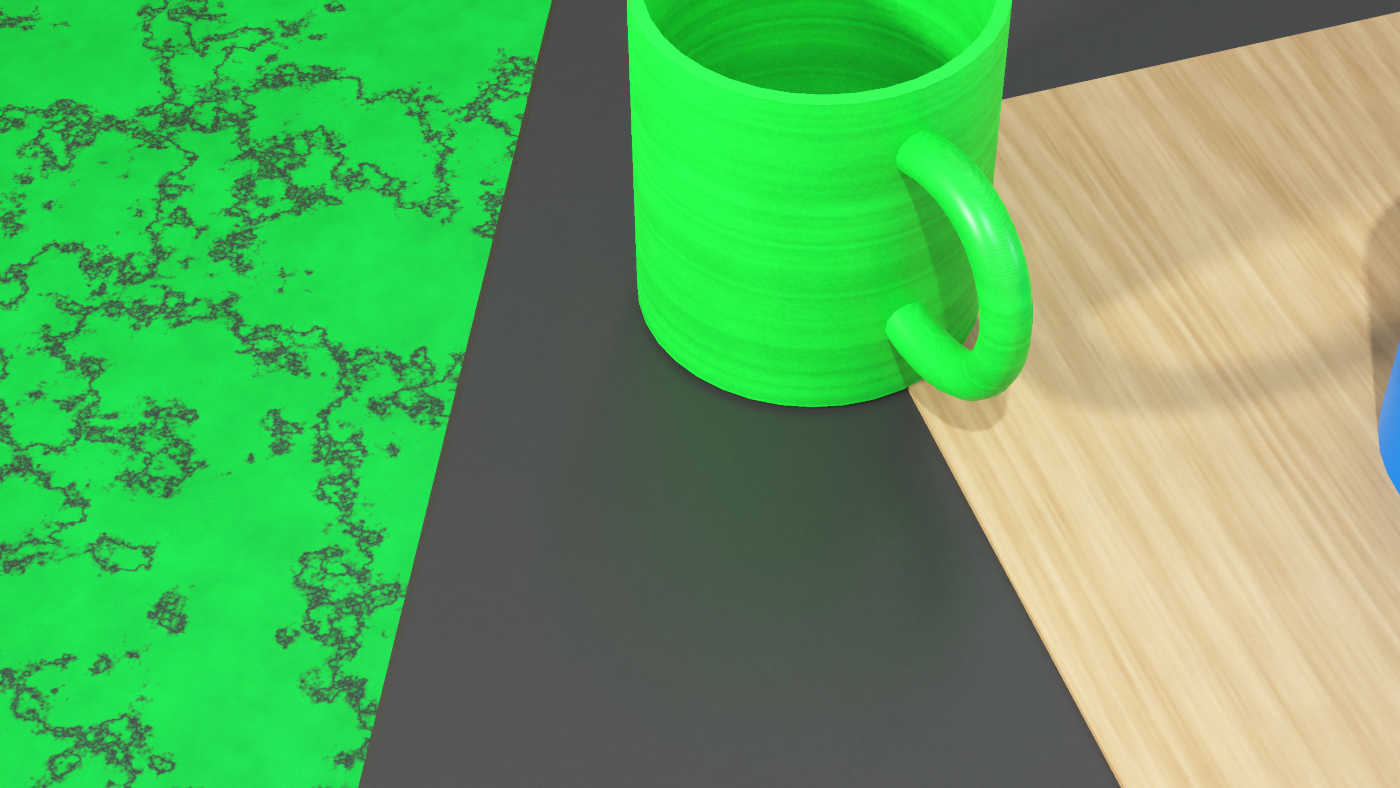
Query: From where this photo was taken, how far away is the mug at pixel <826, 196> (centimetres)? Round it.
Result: 47 centimeters.
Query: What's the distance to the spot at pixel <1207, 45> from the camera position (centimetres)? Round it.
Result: 59 centimeters.
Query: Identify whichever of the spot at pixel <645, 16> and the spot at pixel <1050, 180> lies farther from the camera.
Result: The spot at pixel <1050, 180>.
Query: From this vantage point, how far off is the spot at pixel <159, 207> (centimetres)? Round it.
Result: 194 centimeters.
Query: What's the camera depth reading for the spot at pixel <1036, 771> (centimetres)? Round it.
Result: 45 centimeters.
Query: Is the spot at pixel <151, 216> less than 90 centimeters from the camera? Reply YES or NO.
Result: NO.
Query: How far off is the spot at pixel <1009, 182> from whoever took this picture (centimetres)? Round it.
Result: 56 centimeters.
